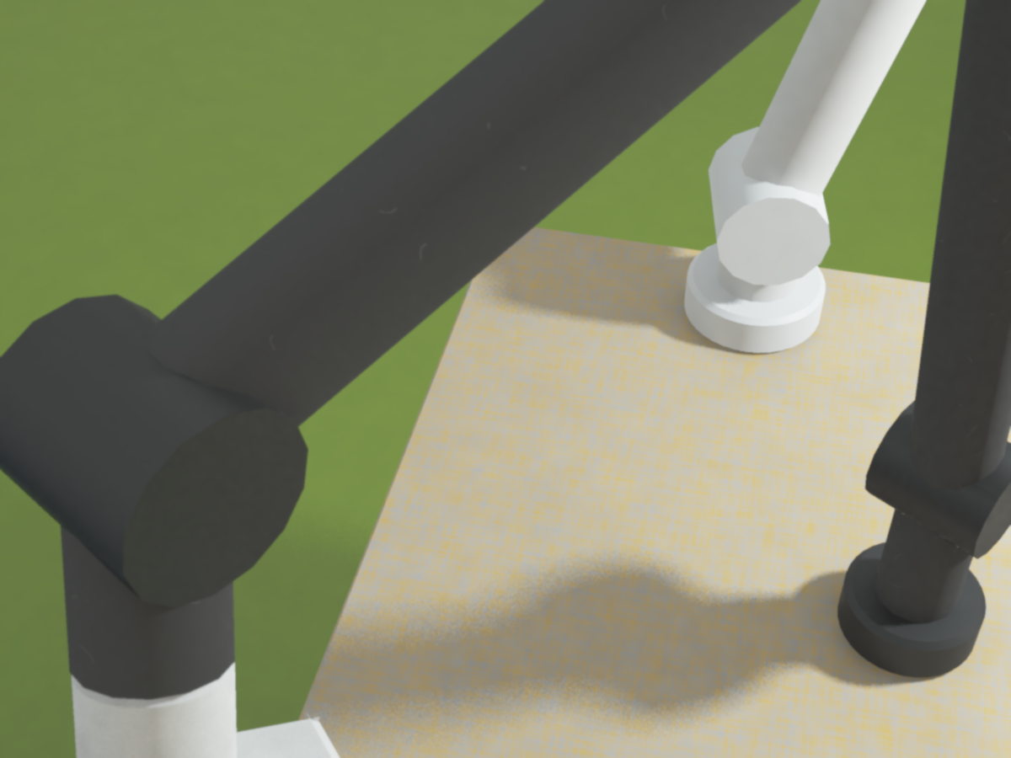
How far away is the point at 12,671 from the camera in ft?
5.70

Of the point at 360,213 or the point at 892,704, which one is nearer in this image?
the point at 360,213

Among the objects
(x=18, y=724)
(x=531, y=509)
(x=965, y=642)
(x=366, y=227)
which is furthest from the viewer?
(x=18, y=724)

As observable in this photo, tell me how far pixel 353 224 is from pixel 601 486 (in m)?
0.61

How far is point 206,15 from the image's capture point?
9.381ft

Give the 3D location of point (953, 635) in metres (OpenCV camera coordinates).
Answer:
(0.268, 0.154, 0.869)

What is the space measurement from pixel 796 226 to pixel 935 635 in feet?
1.01

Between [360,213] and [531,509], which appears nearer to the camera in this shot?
[360,213]

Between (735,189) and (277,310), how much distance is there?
0.68m

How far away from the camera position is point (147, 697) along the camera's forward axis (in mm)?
426

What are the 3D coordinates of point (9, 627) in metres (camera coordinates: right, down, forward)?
(-0.610, 0.306, 1.784)

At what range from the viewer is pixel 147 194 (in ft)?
7.98

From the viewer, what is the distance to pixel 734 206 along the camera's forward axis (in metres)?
1.02

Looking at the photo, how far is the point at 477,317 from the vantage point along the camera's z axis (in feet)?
3.71

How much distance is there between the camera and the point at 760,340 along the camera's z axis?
108.8 cm

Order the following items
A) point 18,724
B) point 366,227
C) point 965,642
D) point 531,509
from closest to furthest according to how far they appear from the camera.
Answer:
1. point 366,227
2. point 965,642
3. point 531,509
4. point 18,724

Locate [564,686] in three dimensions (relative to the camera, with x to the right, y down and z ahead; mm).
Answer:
(36, 188, 884)

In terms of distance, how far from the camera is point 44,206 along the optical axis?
2.41 meters

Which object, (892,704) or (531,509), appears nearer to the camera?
(892,704)

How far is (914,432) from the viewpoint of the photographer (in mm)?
783

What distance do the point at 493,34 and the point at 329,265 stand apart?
97.58 inches

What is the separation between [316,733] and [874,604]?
49.4cm

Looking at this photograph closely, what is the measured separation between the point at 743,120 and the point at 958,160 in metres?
2.02
